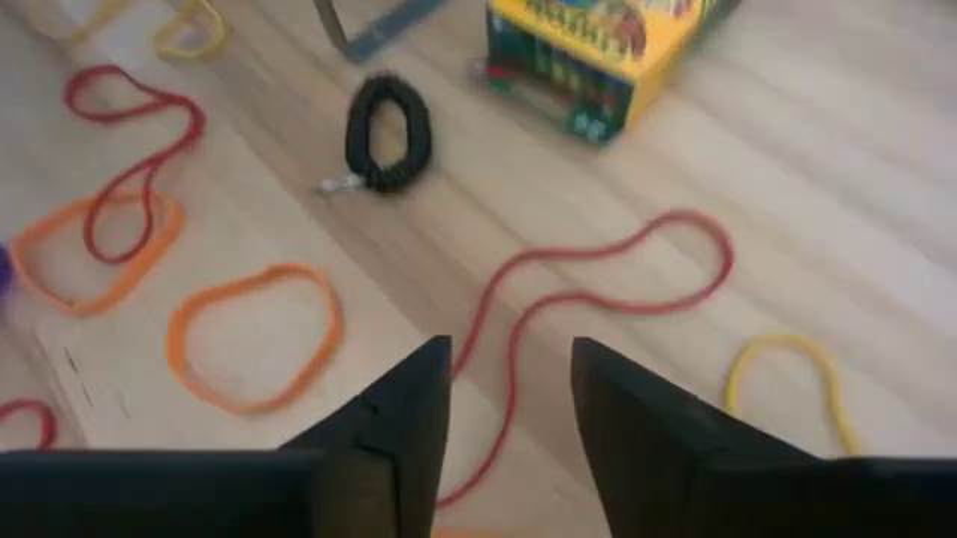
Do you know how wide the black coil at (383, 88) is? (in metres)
0.035 m
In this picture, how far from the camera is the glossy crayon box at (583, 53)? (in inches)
7.1 in
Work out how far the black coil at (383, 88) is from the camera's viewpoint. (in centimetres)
20.9 cm
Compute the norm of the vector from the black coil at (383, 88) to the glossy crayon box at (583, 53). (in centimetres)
8.5 cm
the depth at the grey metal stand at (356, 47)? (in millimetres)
227 mm
